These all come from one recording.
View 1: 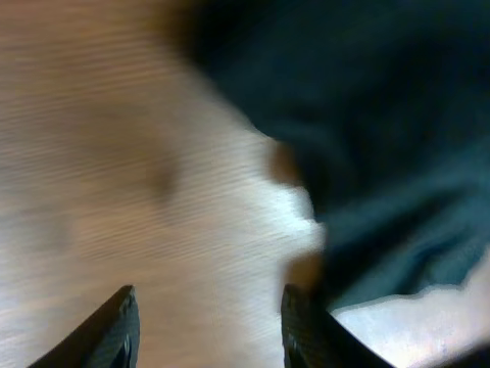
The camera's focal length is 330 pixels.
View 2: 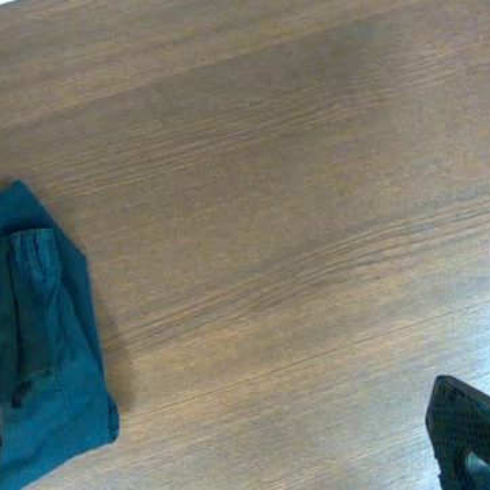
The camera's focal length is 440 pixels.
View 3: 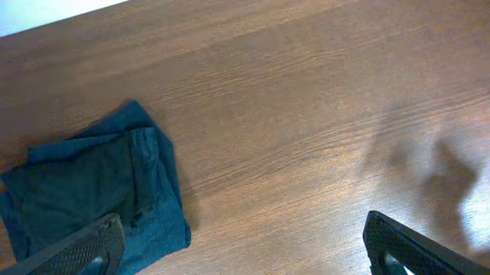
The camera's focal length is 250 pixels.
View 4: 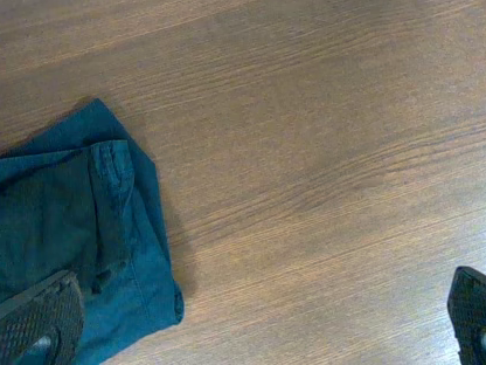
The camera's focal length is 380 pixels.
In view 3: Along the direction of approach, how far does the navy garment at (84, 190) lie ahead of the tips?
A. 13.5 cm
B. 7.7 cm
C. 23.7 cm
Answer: C
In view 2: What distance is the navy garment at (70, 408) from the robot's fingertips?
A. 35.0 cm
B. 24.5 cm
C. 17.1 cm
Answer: A
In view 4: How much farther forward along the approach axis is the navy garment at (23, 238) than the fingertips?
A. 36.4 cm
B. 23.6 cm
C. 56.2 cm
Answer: B
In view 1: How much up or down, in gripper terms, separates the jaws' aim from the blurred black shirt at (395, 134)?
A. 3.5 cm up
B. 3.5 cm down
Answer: A
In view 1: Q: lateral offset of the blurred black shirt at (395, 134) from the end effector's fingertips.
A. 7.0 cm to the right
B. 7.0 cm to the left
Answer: A
